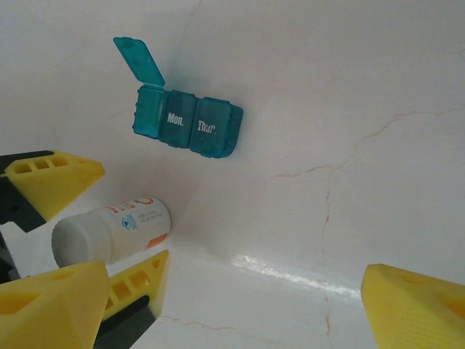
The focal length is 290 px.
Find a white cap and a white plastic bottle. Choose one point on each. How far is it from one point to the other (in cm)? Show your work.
White cap: pixel (81, 239), depth: about 17.8 cm
White plastic bottle: pixel (105, 234), depth: about 18.8 cm
Difference across the image: about 1.1 cm
Depth difference = 18.8 - 17.8 = 1.0 cm
Total distance = sqrt(difference across the image^2 + depth difference^2) = sqrt(1.1^2 + 1.0^2) = 1.5 cm
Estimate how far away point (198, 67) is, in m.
0.23
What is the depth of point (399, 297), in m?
0.07
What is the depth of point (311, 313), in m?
0.20
